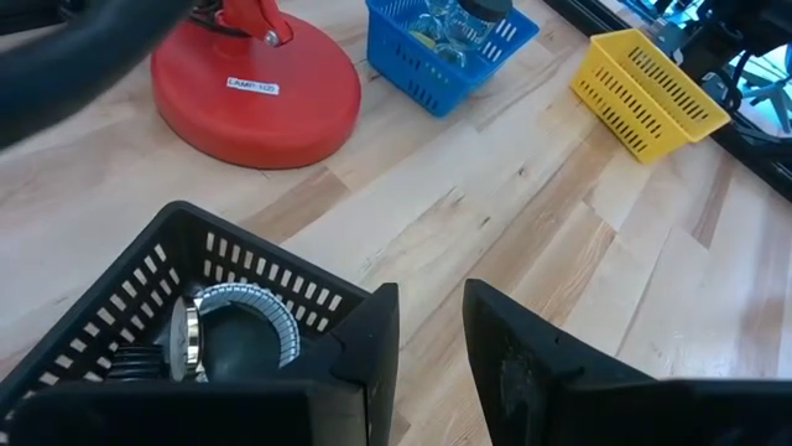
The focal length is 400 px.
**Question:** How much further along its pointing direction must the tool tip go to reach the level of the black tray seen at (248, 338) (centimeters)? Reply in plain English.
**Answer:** Along the tool axis, the black tray seen at (248, 338) sits beyond the tool tip by 8.4 cm.

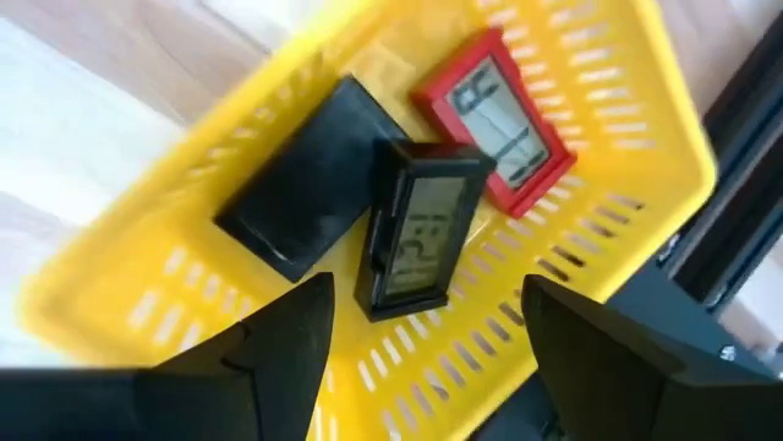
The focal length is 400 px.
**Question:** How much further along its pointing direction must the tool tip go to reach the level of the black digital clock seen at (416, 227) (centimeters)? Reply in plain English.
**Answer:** Along the tool axis, the black digital clock seen at (416, 227) sits beyond the tool tip by 2.5 cm.

